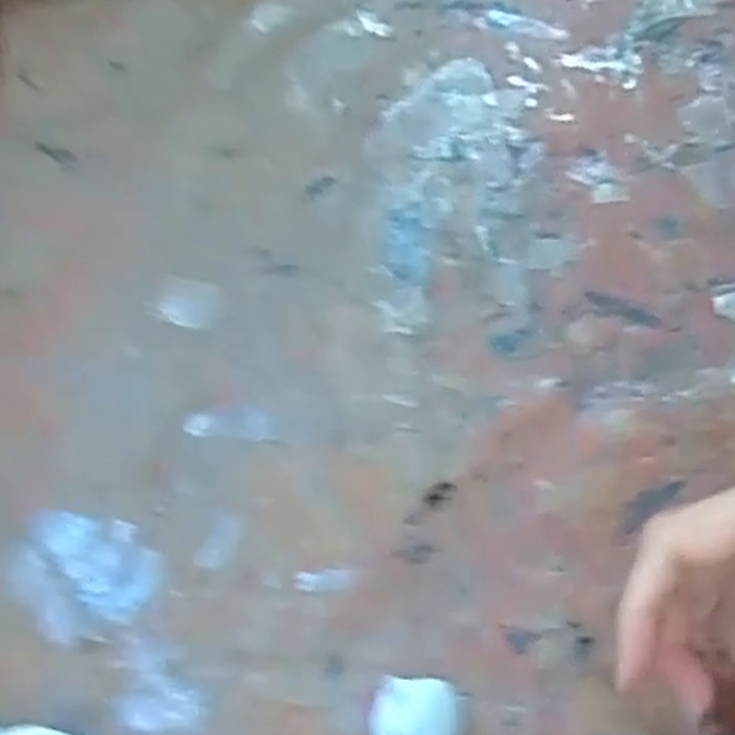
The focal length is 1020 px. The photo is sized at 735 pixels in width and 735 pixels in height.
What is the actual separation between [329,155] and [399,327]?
0.349 ft

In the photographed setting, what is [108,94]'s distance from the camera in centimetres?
53.8

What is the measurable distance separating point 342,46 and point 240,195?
107 mm

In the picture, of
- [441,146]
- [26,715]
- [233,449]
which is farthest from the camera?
[441,146]

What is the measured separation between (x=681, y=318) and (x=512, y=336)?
0.234ft

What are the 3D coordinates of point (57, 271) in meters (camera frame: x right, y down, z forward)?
(-0.137, -0.043, 0.482)

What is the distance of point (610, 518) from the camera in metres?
0.374

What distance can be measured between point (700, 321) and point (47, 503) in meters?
0.270

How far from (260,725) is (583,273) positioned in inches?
8.63

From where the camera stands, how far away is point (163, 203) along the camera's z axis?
49.9cm

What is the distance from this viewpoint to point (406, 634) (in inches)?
14.37

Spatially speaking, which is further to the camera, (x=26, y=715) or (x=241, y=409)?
(x=241, y=409)

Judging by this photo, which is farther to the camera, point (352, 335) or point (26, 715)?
point (352, 335)

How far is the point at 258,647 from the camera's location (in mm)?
374

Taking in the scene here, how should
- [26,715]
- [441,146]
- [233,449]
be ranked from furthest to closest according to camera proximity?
1. [441,146]
2. [233,449]
3. [26,715]

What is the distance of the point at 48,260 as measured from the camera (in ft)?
1.594

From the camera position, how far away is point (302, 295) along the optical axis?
0.457 meters

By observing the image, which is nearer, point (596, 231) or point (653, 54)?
point (596, 231)

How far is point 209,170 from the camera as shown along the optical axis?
50.7cm

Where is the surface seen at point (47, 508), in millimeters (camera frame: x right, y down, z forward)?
(-121, 54, 417)

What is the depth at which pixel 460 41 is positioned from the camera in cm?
52.3

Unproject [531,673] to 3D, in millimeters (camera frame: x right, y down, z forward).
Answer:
(57, 105, 350)

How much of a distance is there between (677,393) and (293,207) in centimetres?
20.0
